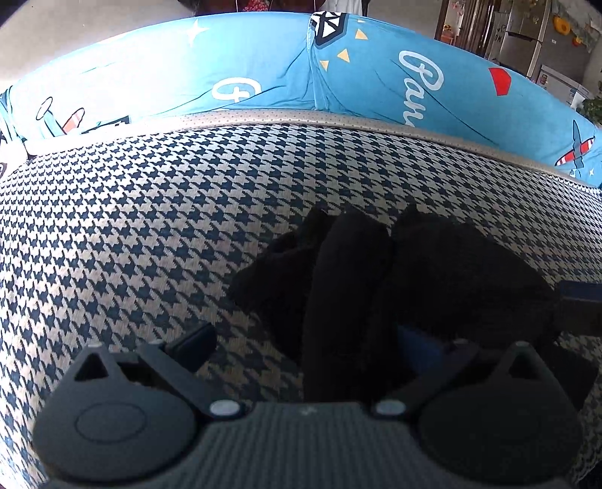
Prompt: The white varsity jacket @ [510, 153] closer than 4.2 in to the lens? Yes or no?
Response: not visible

Prompt: Tell me the distance from the viewpoint to the point at [449, 117].
Response: 15.1 in

Prompt: how far between the point at [279, 104] and the point at [173, 56]
Response: 7.6 in

